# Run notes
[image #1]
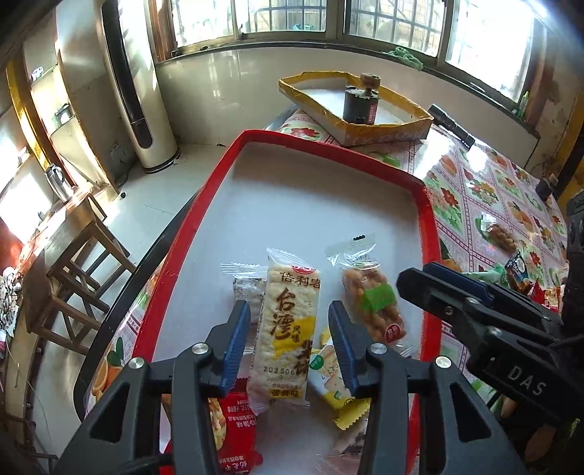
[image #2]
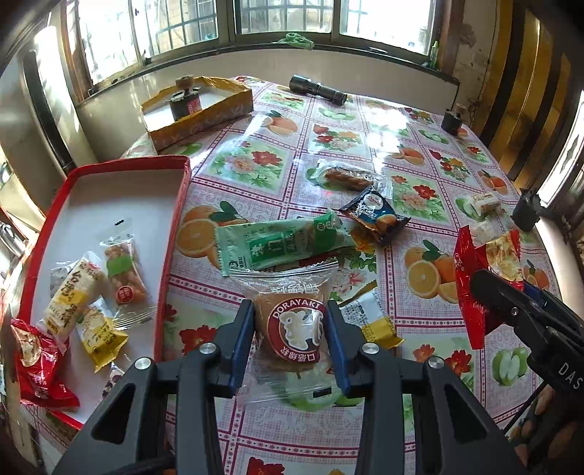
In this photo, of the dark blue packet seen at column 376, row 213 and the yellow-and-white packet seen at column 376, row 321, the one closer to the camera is the yellow-and-white packet.
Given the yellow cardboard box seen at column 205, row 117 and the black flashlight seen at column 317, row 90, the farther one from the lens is the black flashlight.
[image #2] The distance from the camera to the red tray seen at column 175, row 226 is one hundred eighty-three millimetres.
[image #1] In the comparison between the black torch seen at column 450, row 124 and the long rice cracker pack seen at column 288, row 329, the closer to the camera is the long rice cracker pack.
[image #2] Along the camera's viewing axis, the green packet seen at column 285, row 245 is two hundred nine millimetres out.
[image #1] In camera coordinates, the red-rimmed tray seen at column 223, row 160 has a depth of one hundred eighty-four millimetres.
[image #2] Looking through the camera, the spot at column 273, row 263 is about two hundred nine millimetres away.
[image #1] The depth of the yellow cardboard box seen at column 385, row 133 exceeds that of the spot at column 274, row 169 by sixty millimetres.
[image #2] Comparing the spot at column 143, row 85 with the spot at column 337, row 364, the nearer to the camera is the spot at column 337, row 364.
